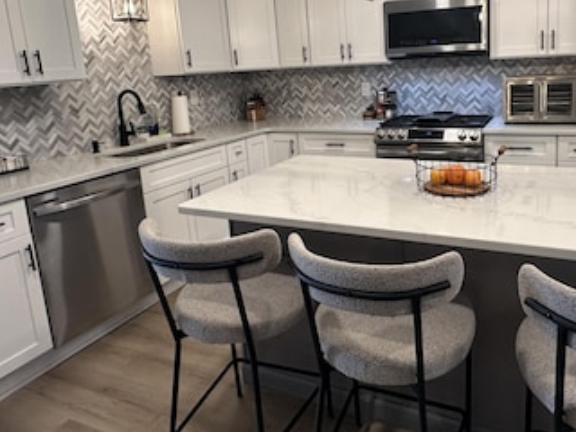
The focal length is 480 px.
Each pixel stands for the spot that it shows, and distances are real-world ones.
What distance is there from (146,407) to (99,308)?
2.46ft

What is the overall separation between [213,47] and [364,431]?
3.02m

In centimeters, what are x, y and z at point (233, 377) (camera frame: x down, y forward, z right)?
(75, 255, -23)

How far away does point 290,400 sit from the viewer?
2.33m

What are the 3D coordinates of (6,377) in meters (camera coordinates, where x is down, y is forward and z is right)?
(0.72, 2.64, -1.28)

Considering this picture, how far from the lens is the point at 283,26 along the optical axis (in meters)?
4.13

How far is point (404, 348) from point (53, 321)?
6.58ft

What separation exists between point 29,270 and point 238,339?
1406mm

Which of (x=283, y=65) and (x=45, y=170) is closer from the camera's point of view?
(x=45, y=170)

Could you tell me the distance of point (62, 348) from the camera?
288 cm

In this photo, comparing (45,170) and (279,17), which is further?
(279,17)

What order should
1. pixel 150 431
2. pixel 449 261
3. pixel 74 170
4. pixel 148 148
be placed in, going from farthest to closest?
pixel 148 148 > pixel 74 170 > pixel 150 431 > pixel 449 261

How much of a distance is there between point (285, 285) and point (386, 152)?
2006 millimetres

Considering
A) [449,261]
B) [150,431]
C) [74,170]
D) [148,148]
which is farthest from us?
[148,148]

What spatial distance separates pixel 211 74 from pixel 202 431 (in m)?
3.08

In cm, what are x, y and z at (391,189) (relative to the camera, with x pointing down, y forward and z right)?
(-12, 193, 43)

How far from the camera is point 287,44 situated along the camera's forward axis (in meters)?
4.15

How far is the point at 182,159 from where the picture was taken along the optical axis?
11.1 ft

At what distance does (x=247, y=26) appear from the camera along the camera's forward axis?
406 cm

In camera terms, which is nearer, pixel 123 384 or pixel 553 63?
pixel 123 384

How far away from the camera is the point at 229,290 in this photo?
190 centimetres

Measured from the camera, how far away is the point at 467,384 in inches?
67.2

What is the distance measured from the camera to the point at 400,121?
3.65 meters
